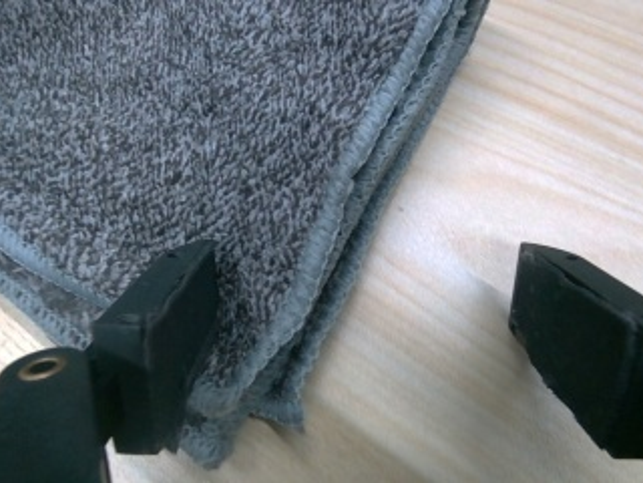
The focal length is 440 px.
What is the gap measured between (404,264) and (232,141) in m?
0.053

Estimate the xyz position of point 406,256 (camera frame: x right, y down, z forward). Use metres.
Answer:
(0.022, 0.004, 0.114)

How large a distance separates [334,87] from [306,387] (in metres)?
0.071

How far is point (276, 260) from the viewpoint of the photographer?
9.6cm

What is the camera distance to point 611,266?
0.110 metres

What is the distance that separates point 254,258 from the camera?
9.8 centimetres

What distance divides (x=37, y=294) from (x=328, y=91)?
3.30 inches

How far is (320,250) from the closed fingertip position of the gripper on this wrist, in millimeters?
26

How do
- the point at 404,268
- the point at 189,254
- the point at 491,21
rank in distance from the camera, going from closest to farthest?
the point at 189,254, the point at 404,268, the point at 491,21

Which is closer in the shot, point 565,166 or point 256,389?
point 256,389

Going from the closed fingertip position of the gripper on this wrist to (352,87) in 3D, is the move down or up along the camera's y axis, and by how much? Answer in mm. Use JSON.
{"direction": "up", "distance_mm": 43}

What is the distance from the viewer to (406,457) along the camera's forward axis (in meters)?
0.096

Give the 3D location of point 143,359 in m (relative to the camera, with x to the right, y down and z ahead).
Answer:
(-0.025, 0.016, 0.061)

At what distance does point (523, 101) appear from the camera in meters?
0.131

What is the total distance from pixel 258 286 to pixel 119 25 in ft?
0.288

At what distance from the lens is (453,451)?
0.096 m

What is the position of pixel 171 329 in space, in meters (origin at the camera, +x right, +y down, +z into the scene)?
(-0.023, 0.013, 0.068)

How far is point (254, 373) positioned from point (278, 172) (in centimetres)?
4.6

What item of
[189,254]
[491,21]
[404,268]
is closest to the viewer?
[189,254]

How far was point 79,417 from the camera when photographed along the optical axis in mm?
51

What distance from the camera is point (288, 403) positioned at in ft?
0.316

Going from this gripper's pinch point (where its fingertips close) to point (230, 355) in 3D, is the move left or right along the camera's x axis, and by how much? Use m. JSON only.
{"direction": "left", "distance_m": 0.028}

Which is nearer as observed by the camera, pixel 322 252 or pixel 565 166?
pixel 322 252

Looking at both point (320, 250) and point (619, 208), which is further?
point (619, 208)

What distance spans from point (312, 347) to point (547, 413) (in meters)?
0.055

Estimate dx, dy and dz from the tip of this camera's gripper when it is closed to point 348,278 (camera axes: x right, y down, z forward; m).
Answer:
(-0.004, 0.003, -0.004)

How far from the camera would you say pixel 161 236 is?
9.4cm
